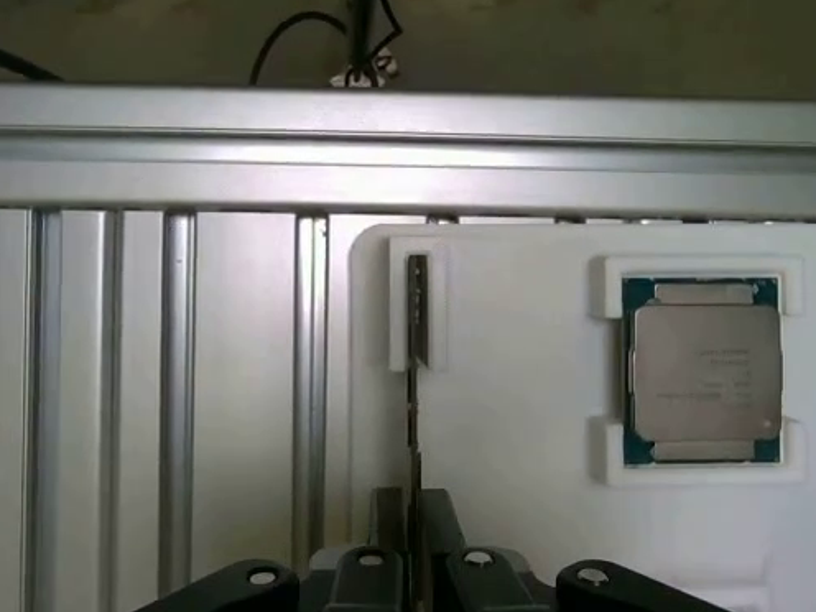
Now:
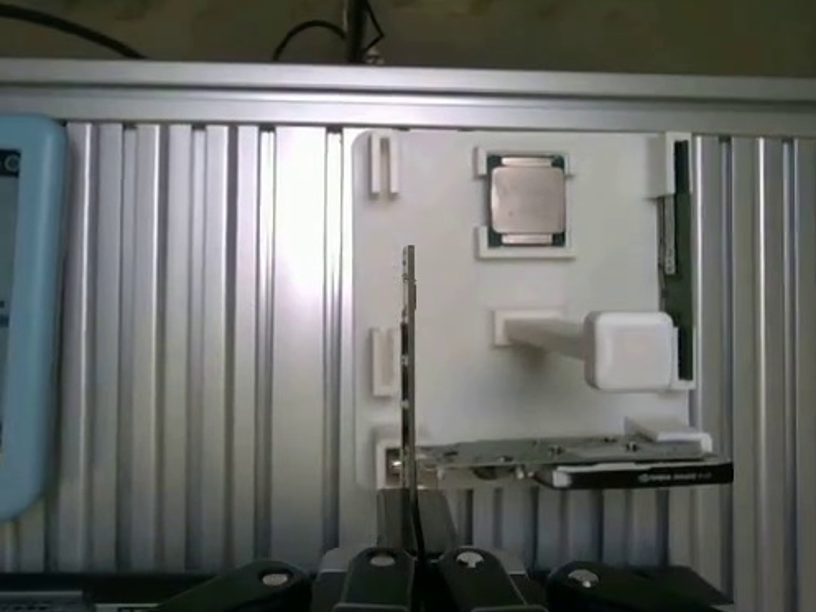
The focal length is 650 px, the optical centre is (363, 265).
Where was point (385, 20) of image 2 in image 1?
[400, 11]
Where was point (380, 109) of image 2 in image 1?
[402, 176]
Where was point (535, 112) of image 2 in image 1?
[704, 183]
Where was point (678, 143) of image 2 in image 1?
out of view
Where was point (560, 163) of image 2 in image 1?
[769, 294]
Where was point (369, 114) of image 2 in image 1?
[379, 186]
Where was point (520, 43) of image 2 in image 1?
[556, 40]
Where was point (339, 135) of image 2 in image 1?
[322, 225]
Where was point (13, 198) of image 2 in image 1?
out of view
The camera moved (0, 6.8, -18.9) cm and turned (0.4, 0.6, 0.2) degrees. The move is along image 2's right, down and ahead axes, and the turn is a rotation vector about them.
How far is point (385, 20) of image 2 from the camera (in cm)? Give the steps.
Same point in image 1: (400, 11)
Lens distortion: small
Corrected for the turn = (400, 11) rotated by (-0.4, -0.6, -0.2) degrees = (392, 16)
Parallax in x = 392 - 385 = 7 px, too small to triangulate
Depth by eye ≈ 127.6 cm
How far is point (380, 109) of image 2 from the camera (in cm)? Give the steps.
Same point in image 1: (402, 176)
Lens distortion: small
Corrected for the turn = (402, 176) rotated by (-0.4, -0.6, -0.2) degrees = (395, 181)
Parallax in y = 181 - 109 = 72 px
Pixels from centre = 181 - 265 = -84 px
Depth = (focal length · move down - pixels from centre · move ahead) / parallax = (650 · 6.8 - (-84) · (-18.9)) / 72 = (4420 - 1587.6) / 72 = 2832.4 / 72 = 39.3 cm
